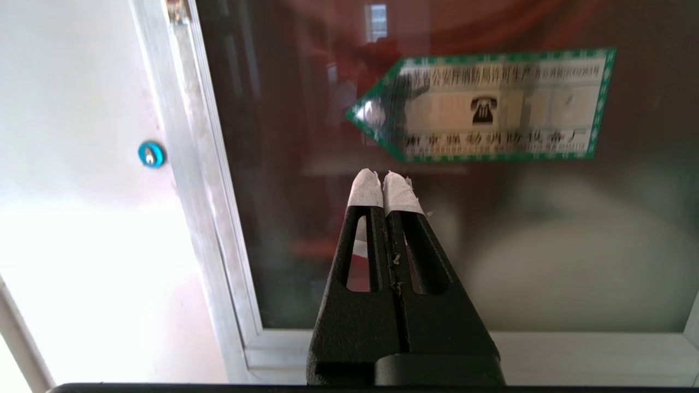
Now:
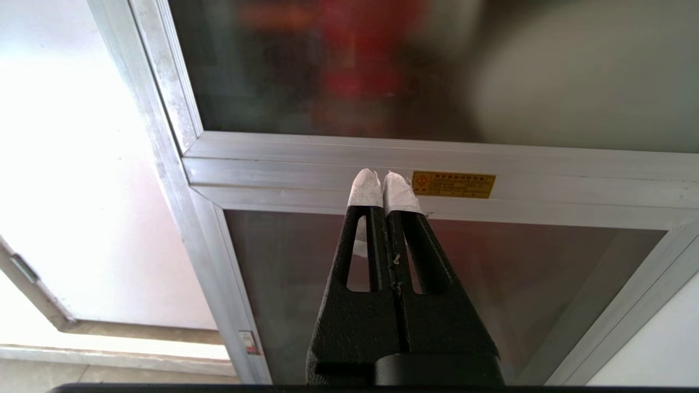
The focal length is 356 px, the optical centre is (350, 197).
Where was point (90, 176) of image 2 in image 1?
[152, 340]
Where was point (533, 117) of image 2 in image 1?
[511, 304]
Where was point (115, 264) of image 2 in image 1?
out of view
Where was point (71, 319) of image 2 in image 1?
out of view
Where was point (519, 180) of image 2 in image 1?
[512, 351]
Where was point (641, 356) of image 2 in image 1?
out of view
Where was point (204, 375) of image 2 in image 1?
out of view
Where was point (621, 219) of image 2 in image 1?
[611, 377]
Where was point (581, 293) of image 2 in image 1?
out of view
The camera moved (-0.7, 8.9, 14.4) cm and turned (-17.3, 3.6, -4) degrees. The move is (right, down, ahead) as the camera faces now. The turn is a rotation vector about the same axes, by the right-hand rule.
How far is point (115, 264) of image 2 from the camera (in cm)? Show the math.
Match in image 1: out of view, so can't triangulate
Depth: about 89.2 cm
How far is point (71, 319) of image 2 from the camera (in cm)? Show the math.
Match in image 1: out of view, so can't triangulate
Depth: about 108.1 cm
